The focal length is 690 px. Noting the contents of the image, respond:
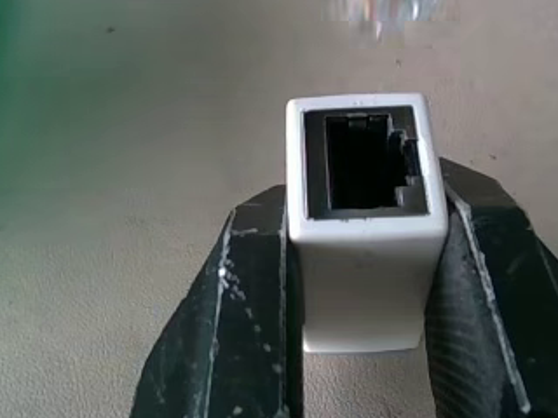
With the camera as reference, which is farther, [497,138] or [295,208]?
[497,138]

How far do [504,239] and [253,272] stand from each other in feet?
0.085

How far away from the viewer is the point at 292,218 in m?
0.078

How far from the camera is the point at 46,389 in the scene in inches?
4.31

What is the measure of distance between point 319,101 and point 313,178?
12mm

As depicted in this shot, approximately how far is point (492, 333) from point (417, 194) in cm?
2.0

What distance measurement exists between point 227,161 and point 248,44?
0.032 meters

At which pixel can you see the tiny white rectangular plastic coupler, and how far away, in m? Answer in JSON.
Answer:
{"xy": [363, 222], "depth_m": 0.077}

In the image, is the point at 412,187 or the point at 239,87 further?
the point at 239,87

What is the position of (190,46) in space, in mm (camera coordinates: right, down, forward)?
(-19, -36, 149)

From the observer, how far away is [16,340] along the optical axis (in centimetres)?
11.5

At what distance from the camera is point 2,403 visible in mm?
109

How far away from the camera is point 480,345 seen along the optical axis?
6.6 cm

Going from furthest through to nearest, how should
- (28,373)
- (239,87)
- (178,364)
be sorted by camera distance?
(239,87) > (28,373) > (178,364)

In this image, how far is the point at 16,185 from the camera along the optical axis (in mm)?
133

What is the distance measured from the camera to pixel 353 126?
0.287 feet

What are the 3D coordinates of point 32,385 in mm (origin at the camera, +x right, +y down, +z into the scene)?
(-39, 28, 110)

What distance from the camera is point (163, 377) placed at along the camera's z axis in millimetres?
64
